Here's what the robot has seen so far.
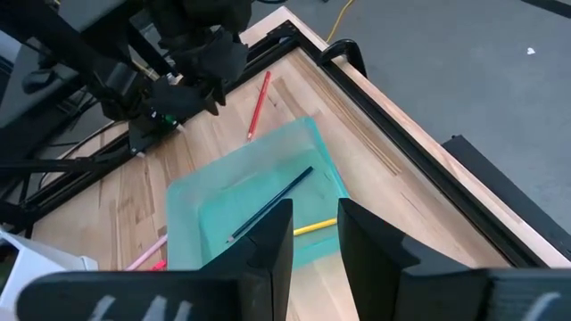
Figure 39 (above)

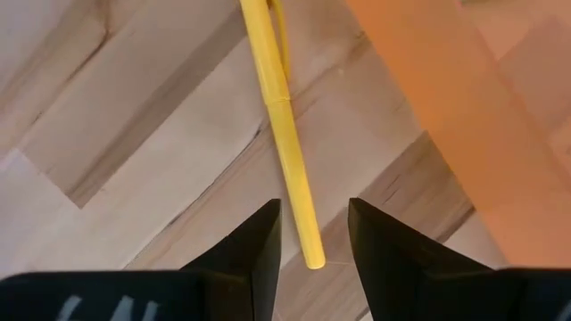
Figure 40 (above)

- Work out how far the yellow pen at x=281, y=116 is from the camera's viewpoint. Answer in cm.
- 12.8 cm
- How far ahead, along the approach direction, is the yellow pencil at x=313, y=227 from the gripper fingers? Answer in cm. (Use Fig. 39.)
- 25.0 cm
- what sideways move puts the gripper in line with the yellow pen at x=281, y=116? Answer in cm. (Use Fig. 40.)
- left: 1.5 cm
